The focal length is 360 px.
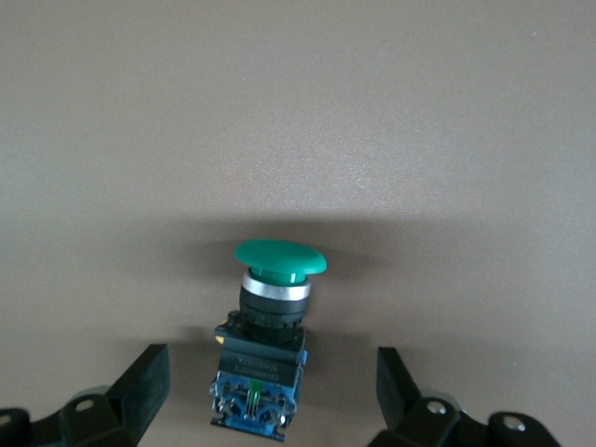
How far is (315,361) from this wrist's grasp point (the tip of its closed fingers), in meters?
0.022

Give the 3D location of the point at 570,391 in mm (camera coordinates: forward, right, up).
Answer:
(165, 125, -77)

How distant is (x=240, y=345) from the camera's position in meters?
0.149

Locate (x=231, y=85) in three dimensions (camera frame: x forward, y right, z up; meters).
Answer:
(0.170, -0.033, 0.066)

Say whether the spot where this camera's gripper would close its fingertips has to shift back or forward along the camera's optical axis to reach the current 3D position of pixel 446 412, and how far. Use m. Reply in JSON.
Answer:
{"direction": "back", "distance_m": 0.062}

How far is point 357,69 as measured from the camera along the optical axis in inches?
6.49

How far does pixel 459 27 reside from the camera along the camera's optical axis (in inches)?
6.31

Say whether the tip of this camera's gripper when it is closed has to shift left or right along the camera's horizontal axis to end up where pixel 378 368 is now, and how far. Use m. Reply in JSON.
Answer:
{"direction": "right", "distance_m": 0.042}

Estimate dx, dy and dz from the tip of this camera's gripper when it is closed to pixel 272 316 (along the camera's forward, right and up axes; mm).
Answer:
(-15, -1, 22)

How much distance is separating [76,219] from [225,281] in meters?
0.082

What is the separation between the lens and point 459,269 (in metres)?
0.166

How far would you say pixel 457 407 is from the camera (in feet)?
0.356

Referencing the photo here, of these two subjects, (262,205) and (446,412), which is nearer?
(446,412)

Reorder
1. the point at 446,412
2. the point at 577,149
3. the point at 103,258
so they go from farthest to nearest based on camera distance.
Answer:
the point at 103,258
the point at 577,149
the point at 446,412

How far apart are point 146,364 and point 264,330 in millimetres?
46

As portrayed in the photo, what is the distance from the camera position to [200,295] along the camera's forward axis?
17.7 centimetres

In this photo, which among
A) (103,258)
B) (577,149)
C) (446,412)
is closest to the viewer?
(446,412)

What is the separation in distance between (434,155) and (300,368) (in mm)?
112

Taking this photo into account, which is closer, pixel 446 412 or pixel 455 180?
pixel 446 412

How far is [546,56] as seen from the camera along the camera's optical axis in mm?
158

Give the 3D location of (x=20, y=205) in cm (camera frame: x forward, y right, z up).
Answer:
(18.1, -14.3, 1.0)

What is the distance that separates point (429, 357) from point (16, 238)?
8.43 inches

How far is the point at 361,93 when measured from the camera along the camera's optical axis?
0.165 m

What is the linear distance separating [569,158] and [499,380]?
0.106m

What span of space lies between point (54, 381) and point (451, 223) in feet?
0.703

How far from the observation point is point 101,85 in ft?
0.573
